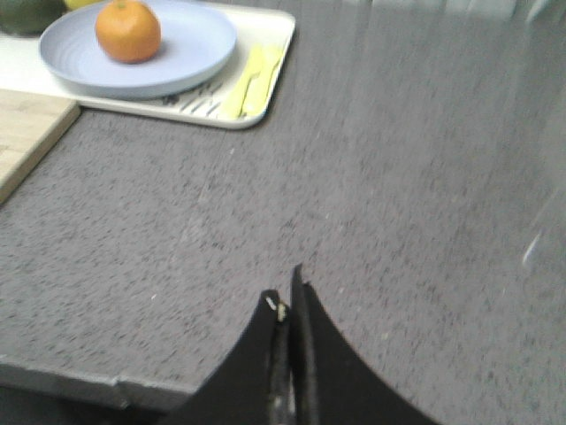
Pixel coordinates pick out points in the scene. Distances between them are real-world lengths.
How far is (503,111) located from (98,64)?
480mm

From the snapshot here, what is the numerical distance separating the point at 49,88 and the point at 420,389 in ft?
1.54

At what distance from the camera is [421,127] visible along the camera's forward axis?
1.555 ft

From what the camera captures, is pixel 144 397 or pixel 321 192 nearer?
pixel 144 397

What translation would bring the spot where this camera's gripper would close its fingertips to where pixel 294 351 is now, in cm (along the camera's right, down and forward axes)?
(0.0, 0.0, -2.2)

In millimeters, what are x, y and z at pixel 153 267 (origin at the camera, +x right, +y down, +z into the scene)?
(-95, 49, 329)

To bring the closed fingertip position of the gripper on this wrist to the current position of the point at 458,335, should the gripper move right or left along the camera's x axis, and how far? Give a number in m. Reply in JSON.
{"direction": "right", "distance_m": 0.119}

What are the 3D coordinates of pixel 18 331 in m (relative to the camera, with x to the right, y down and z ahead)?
(-0.172, 0.085, 0.289)

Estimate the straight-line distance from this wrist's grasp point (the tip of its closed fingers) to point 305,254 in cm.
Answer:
22.8

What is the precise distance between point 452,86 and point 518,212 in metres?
0.21

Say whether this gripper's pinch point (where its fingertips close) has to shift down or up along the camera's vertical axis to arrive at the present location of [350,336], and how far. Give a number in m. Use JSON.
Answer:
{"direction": "down", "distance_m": 0.058}

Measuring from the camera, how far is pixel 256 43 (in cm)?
58.0

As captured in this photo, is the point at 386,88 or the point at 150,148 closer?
the point at 150,148

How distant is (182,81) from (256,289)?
0.844 ft

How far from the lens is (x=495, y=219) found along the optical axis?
0.38 meters

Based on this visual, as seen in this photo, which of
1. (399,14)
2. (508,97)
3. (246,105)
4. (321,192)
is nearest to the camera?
(321,192)

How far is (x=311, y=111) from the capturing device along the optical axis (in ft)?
1.60

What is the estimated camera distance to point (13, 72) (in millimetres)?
509

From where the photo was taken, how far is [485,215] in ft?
1.26

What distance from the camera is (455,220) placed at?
37.7 centimetres

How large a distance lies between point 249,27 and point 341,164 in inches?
12.15

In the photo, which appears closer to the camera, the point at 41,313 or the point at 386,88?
the point at 41,313

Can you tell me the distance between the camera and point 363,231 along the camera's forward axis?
1.193 feet

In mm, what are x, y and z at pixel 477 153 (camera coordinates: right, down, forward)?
(200, -49, 445)

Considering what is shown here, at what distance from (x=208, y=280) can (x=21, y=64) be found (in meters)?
0.39

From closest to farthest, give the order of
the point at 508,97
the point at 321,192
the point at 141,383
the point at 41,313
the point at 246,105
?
the point at 141,383
the point at 41,313
the point at 321,192
the point at 246,105
the point at 508,97

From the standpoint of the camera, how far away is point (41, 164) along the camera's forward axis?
404 millimetres
